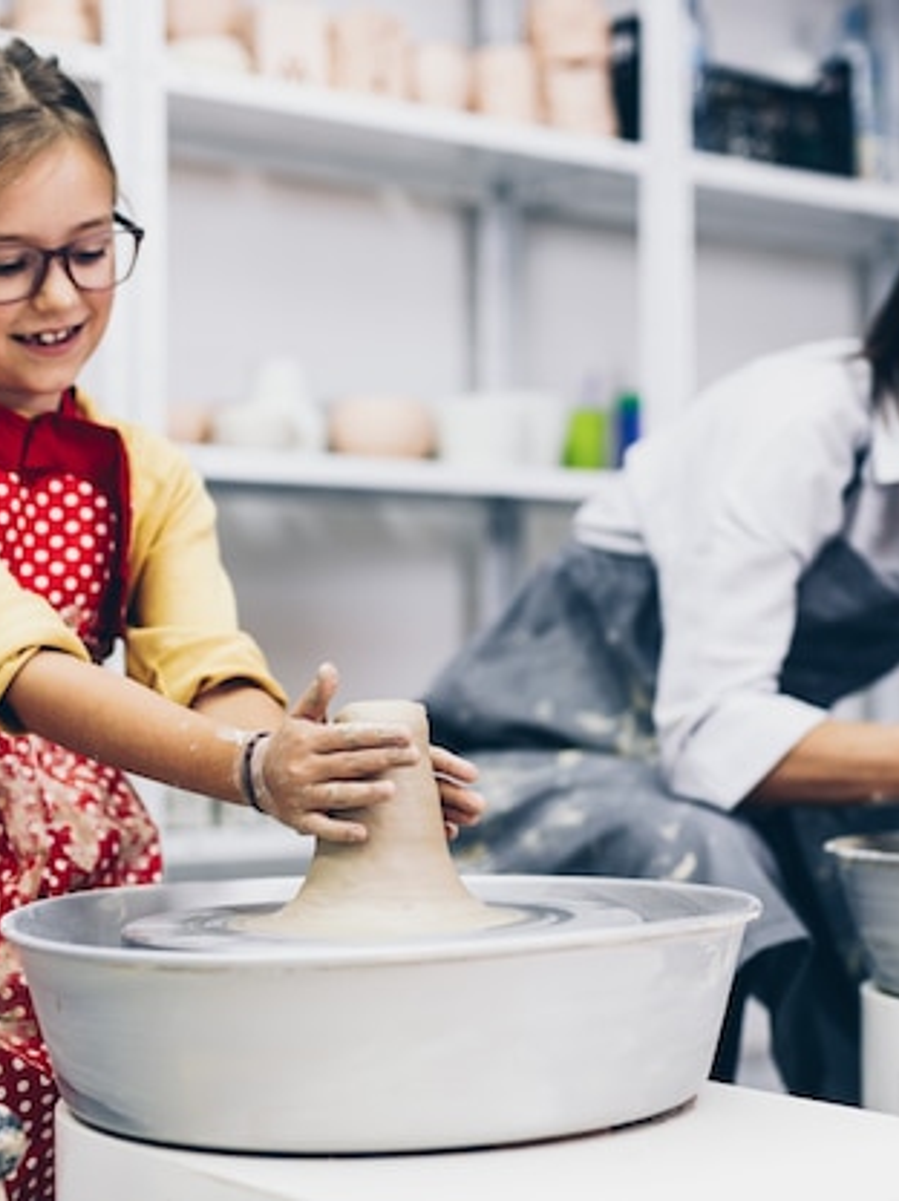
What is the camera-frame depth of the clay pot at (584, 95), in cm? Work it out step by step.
Edges: (543, 99), (613, 99)
True span across the line of sight ≈ 9.6 cm
Span in pixels = 613 - 543 = 70 px
Focal length ≈ 2010 px
Distance from the camera = focal length · true span / span in pixels = 2010 · 9.6 / 70 = 275.7 cm
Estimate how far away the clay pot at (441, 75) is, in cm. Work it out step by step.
Edges: (441, 40), (441, 108)
True span across the line of sight ≈ 8.8 cm
Span in pixels = 108 - 40 = 68 px
Distance from the camera = focal length · true span / span in pixels = 2010 · 8.8 / 68 = 260.1 cm
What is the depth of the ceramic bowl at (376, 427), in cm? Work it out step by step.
Edges: (327, 423), (436, 429)
True span across the line of sight ≈ 13.7 cm
Span in pixels = √((436 - 327)² + (429 - 423)²) = 109 px
Distance from the camera = focal length · true span / span in pixels = 2010 · 13.7 / 109 = 252.6 cm
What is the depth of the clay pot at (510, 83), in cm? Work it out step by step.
Edges: (506, 44), (506, 119)
True span across the line of sight ≈ 10.1 cm
Span in pixels = 119 - 44 = 75 px
Distance from the camera = focal length · true span / span in pixels = 2010 · 10.1 / 75 = 270.7 cm
